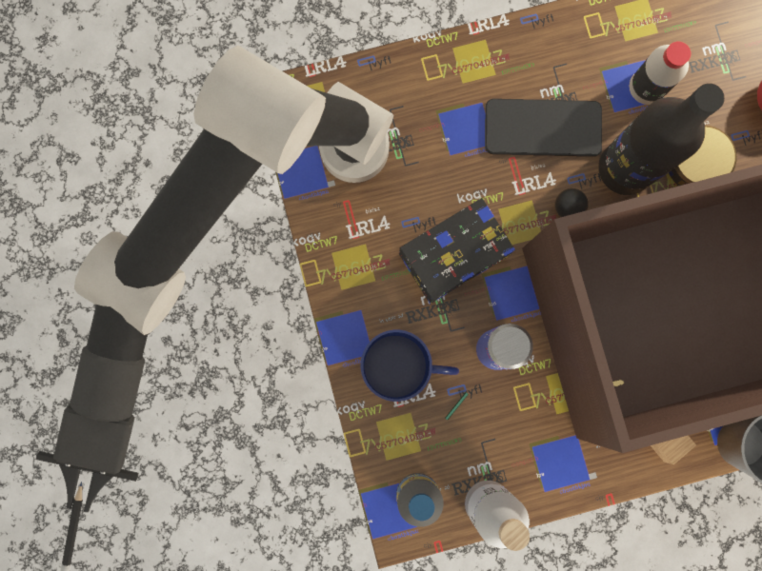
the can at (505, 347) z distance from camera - 1030 millimetres
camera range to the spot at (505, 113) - 1187 millimetres
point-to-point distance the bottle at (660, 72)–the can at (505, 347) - 403 millimetres
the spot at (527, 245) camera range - 1138 millimetres
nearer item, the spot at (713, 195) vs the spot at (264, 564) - the spot at (713, 195)
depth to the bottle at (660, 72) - 1102 millimetres
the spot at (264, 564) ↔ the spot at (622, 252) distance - 1010 millimetres
